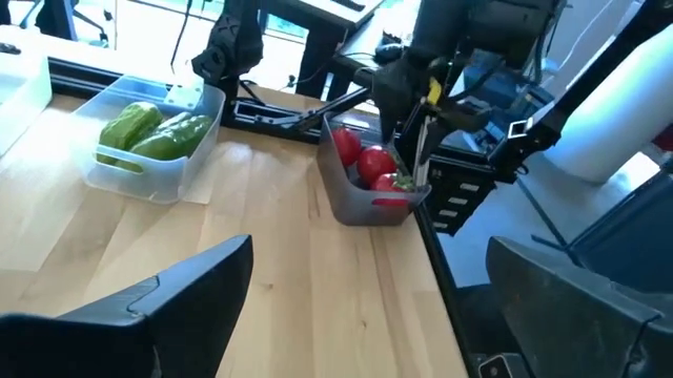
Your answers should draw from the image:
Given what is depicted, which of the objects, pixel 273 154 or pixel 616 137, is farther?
pixel 616 137

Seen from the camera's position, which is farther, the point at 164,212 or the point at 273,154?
the point at 273,154

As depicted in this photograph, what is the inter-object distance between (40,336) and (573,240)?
2.413 m

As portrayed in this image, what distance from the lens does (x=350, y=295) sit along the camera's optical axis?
16.98 inches

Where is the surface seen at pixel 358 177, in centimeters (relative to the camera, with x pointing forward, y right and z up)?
(57.0, 3.1, 2.5)

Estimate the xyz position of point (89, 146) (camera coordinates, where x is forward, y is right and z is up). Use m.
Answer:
(0.381, -0.282, 0.052)

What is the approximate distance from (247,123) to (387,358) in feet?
1.423

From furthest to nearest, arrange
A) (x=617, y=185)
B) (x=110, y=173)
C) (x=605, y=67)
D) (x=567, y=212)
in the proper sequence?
(x=617, y=185), (x=567, y=212), (x=605, y=67), (x=110, y=173)

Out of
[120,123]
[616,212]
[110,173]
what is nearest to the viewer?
[110,173]

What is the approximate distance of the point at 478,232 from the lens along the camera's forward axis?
1.838m

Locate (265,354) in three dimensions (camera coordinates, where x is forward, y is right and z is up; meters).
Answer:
(0.349, -0.076, -0.167)

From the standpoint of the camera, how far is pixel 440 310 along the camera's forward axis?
45.9 cm

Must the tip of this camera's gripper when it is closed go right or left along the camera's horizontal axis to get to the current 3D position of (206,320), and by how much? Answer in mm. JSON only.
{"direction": "left", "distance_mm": 41}

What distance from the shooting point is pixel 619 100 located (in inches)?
93.02

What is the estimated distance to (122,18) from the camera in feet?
7.459

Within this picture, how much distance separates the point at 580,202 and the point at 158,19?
3.340 meters

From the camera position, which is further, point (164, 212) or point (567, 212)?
point (567, 212)

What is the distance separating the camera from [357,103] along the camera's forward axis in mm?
598

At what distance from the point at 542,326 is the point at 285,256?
382mm

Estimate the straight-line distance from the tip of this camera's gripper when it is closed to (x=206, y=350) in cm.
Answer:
5.4

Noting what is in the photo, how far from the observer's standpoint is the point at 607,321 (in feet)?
0.210

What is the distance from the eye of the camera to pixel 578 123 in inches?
102.52

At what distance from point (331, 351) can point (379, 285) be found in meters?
0.116

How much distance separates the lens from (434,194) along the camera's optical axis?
76.4 centimetres

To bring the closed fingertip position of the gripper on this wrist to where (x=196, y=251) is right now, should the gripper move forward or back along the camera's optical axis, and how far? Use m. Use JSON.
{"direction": "forward", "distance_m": 0.298}

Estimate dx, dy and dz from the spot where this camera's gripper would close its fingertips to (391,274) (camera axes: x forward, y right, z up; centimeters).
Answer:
(36.7, 6.3, -9.6)

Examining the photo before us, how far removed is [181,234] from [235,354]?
16.2 centimetres
